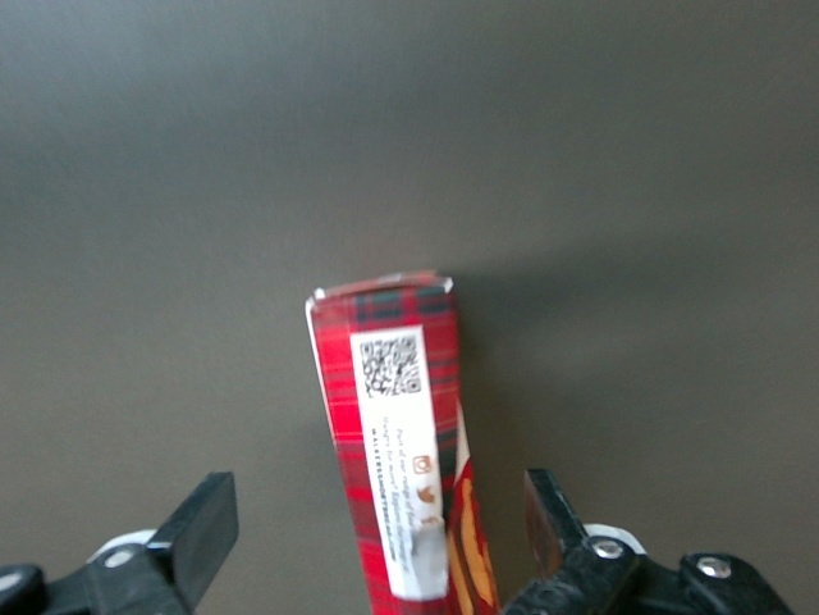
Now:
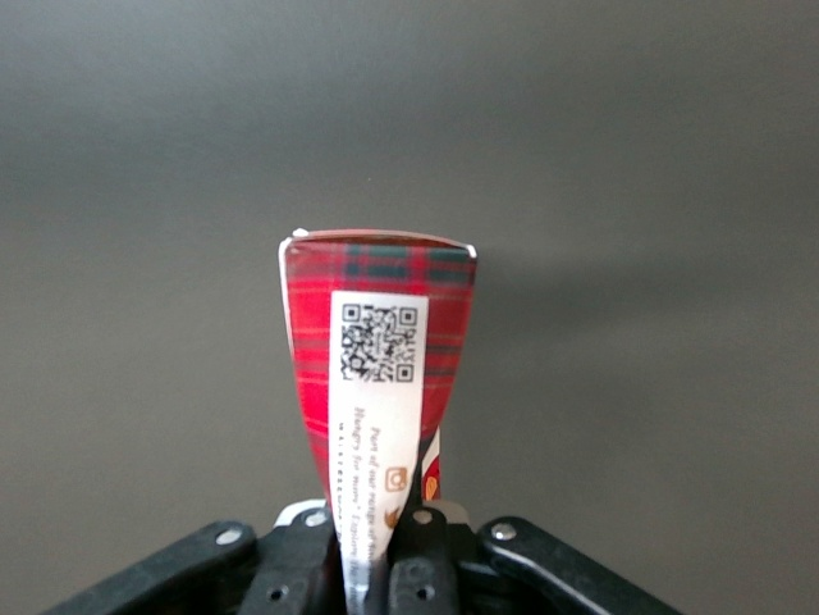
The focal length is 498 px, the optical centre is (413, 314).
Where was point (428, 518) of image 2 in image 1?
on the gripper
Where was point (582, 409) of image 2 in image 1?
[605, 429]
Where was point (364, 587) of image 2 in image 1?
moved
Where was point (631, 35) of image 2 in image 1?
out of view
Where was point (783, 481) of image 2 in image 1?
out of view
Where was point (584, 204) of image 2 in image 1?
[587, 190]
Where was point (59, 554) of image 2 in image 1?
out of view
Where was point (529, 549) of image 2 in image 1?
on the gripper
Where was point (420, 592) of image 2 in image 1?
on the gripper
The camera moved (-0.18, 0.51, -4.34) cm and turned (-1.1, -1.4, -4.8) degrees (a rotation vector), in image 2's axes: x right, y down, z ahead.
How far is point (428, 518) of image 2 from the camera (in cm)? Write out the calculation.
In image 1: it moves with the camera, so can't triangulate
Estimated depth ~ 11.6 cm
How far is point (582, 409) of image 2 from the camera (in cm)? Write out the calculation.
In image 1: (605, 429)
Lens distortion: small
Without the rotation = (605, 429) rotated by (1.1, 1.4, 4.8) degrees = (608, 436)
Parallax in y = 436 - 409 = 27 px
Pixels from centre = 436 - 314 = 122 px
Depth = (focal length * move down - pixels from centre * move ahead) / parallax = (498 * 0.51 - 122 * (-4.34)) / 27 = (253.98 - (-529.48)) / 27 = 783.46 / 27 = 29.0 cm
